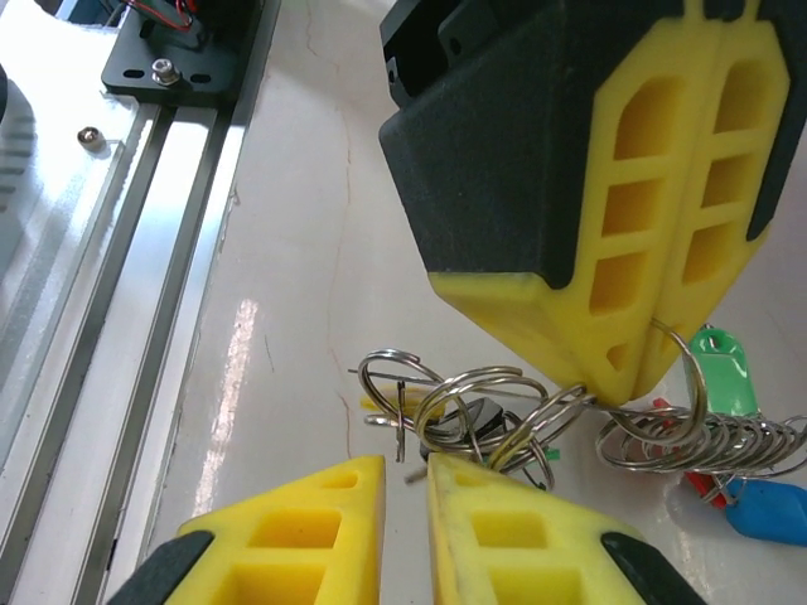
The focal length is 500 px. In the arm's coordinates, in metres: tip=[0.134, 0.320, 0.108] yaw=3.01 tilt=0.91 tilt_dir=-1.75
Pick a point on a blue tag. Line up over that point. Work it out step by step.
Blue tag: pixel (769, 513)
Going straight down, the gripper lands at: (390, 507)
Gap right in the picture: about 0.130 m
Gap up in the picture: about -0.002 m
Picture right, in the arm's axes = (cos(yaw), sin(yaw)) = (cos(3.01), sin(3.01)) = (-0.991, 0.131)
Picture up, in the arm's axes = (-sin(yaw), cos(yaw)) = (-0.131, -0.991)
Move = gap right * picture right + gap up * picture up = 0.130 * (-0.991, 0.131) + (-0.002) * (-0.131, -0.991) = (-0.129, 0.019) m
Goal = tip + move = (0.134, 0.320) + (-0.129, 0.019) = (0.005, 0.339) m
Distance to move = sqrt((-0.129)^2 + 0.019^2) = 0.130 m
Lined up before the move (within 0.02 m)? 0.130 >= 0.02, so no
